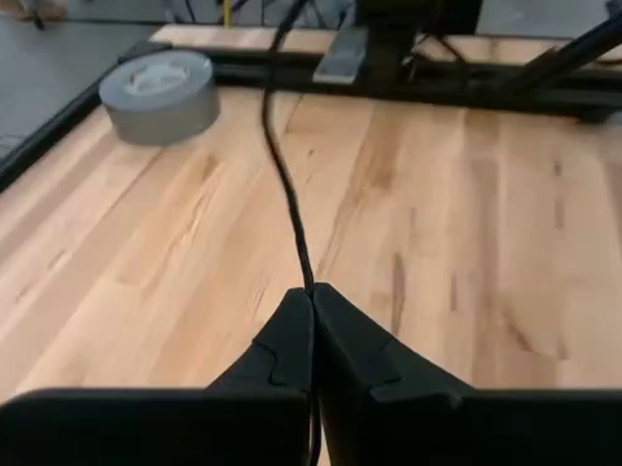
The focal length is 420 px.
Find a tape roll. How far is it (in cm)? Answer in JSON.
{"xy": [158, 96], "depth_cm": 46.5}
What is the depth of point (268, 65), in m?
0.56
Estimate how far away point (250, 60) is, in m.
0.58
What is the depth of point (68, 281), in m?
0.36
